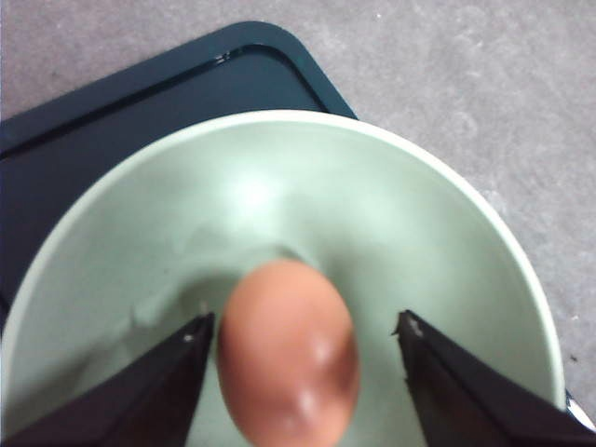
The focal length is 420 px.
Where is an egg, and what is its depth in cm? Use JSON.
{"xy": [289, 372], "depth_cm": 11.4}
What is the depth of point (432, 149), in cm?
20.7
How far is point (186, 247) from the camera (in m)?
0.143
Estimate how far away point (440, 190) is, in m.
0.132
